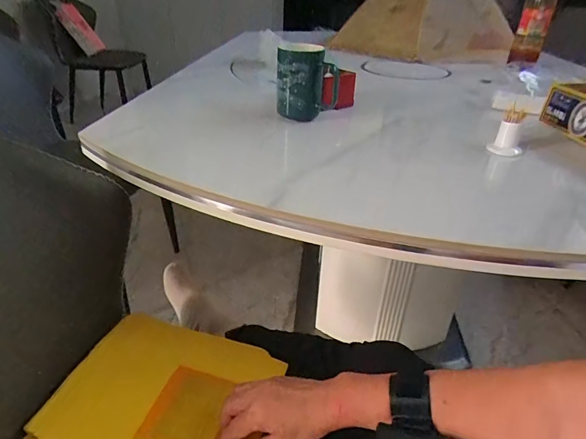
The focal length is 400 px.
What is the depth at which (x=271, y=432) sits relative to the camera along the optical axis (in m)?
0.40

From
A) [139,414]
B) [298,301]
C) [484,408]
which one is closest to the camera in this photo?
[484,408]

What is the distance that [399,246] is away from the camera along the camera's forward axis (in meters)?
0.42

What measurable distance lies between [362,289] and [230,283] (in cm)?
53.6

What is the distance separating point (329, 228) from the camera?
437mm

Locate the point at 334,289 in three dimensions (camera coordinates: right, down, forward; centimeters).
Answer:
(12.6, 21.2, 122.8)

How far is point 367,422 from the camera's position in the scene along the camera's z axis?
38.7 centimetres

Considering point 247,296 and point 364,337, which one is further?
point 247,296

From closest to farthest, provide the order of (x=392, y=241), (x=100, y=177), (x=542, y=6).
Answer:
(x=392, y=241)
(x=100, y=177)
(x=542, y=6)

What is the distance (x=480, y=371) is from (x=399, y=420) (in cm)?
8.6

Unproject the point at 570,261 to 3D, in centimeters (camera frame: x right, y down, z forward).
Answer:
(27.8, 4.3, 40.4)

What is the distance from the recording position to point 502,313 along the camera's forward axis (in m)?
1.37

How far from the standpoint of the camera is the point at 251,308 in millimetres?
1526

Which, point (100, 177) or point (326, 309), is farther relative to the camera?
point (326, 309)

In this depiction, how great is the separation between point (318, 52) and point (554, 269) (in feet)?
1.58

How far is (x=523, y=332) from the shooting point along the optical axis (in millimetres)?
1394

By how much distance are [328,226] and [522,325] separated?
1.26 metres

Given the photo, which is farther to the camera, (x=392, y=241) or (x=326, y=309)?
(x=326, y=309)

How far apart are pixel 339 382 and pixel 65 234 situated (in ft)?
1.39

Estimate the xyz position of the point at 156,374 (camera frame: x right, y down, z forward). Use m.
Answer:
(-0.172, 0.196, 0.510)

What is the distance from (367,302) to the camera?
123.7 centimetres

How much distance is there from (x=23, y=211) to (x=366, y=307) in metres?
0.97

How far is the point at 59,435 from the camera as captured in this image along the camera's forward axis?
1.434ft
